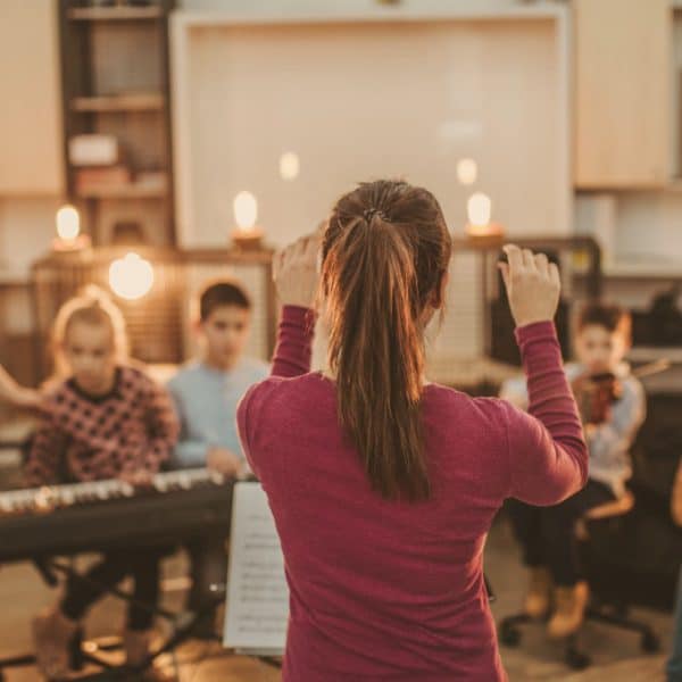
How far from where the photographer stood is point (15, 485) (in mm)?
3855

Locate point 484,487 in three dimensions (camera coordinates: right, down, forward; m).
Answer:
(0.14, 0.15, 1.08)

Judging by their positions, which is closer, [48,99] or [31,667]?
[31,667]

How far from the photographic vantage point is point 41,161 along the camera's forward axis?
468 centimetres

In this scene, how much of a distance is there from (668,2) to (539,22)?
546 mm

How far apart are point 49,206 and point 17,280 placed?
0.47 meters

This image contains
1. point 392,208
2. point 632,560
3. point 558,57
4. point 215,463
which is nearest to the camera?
point 392,208

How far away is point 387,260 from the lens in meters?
1.05

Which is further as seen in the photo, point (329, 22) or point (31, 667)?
point (329, 22)

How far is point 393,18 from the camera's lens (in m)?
4.65

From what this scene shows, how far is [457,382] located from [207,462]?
1.40m

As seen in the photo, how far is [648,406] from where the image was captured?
3.69m

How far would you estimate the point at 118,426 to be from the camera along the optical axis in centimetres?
276

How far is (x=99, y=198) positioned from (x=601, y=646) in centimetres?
305

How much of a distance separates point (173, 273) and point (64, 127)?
809 millimetres

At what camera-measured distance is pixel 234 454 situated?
2.92m

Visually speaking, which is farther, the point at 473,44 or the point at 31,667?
the point at 473,44

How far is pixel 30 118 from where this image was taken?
4652 mm

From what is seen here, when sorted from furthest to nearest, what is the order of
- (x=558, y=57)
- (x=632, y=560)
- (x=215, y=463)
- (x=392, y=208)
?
(x=558, y=57) → (x=632, y=560) → (x=215, y=463) → (x=392, y=208)

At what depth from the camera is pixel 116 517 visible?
7.61ft

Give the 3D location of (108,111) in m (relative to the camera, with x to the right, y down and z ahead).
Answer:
(-1.06, -1.05, 4.93)

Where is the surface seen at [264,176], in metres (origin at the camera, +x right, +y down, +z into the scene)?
(-0.35, -0.74, 4.89)

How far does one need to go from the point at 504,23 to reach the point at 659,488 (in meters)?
2.34
